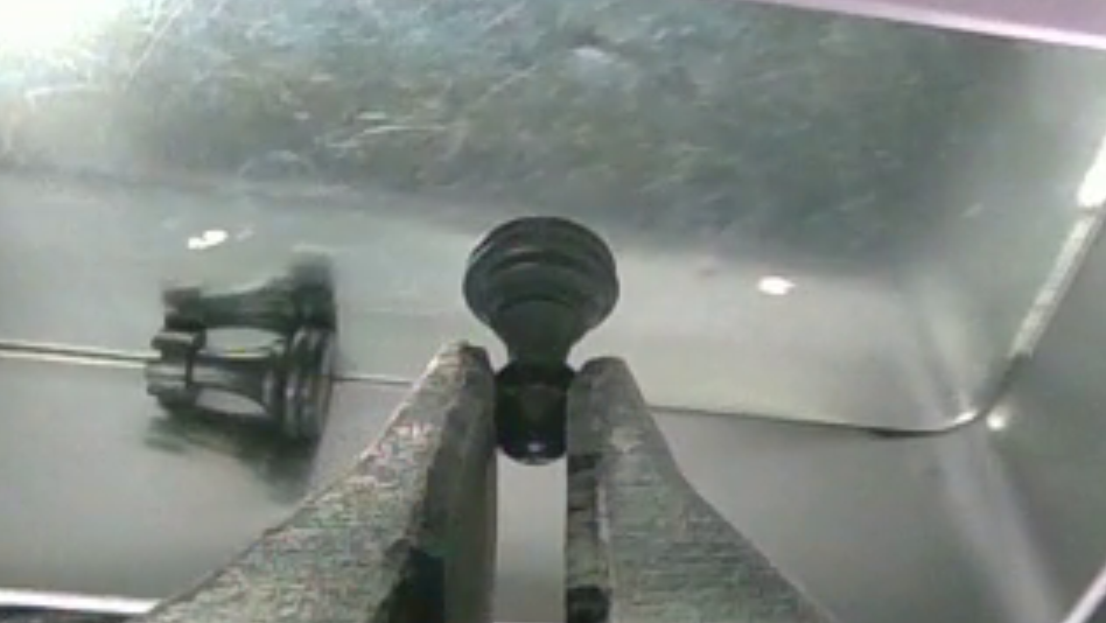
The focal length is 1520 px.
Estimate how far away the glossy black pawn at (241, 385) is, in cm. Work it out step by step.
Actual span ≈ 2.8 cm
Opposite edges: (148, 385), (330, 385)
Apparent span = 330 - 148 = 182 px
Distance = focal length × actual span / apparent span = 1520 × 2.8 / 182 = 23.4 cm
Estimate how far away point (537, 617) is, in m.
0.249
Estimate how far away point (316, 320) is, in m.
0.246
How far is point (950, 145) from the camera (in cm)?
23.4
